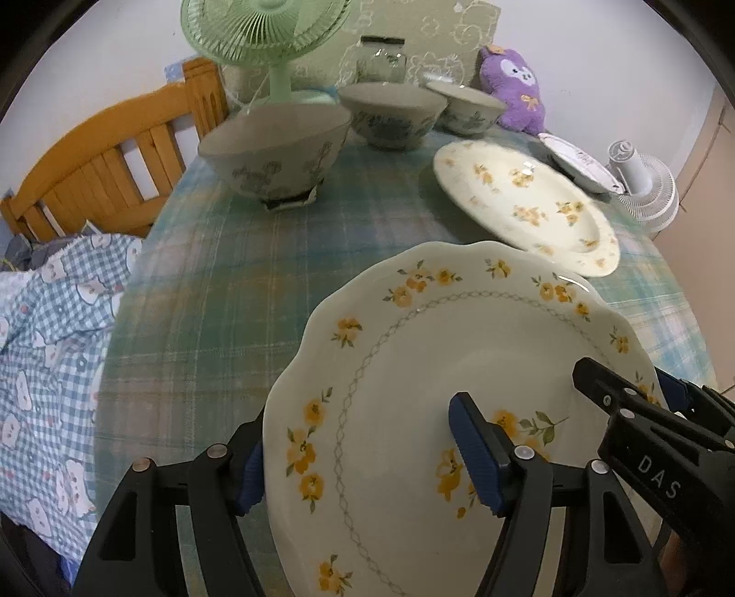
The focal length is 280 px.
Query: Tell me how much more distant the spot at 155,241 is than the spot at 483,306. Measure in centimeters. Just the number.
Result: 5.4
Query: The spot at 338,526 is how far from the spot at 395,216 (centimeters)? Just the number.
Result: 21.5
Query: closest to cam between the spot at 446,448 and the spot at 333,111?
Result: spot at 446,448
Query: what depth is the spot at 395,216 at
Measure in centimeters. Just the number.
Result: 22.2
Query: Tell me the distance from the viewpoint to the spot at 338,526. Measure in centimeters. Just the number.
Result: 8.3
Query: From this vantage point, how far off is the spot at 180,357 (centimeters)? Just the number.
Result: 14.9
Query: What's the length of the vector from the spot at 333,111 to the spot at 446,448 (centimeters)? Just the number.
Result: 25.6
